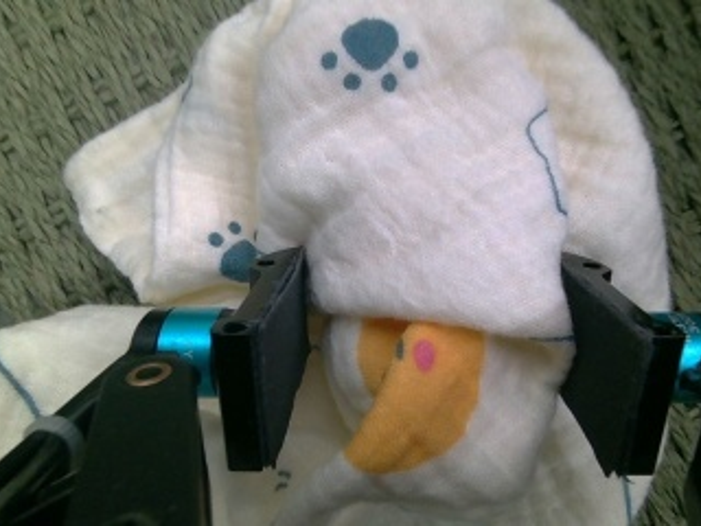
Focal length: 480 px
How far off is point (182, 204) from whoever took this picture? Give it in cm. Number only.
10.3
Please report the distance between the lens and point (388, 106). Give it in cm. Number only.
8.6
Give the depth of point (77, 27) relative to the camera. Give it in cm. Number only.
13.4
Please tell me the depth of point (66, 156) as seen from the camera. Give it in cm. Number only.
13.5
